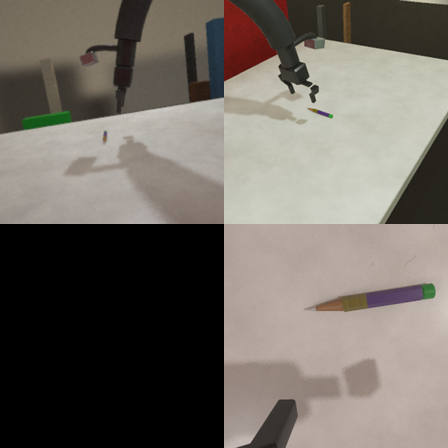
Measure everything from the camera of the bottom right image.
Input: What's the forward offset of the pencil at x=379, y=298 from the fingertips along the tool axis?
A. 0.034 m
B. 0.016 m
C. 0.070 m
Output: C
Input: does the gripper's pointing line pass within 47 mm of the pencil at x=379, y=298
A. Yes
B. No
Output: A
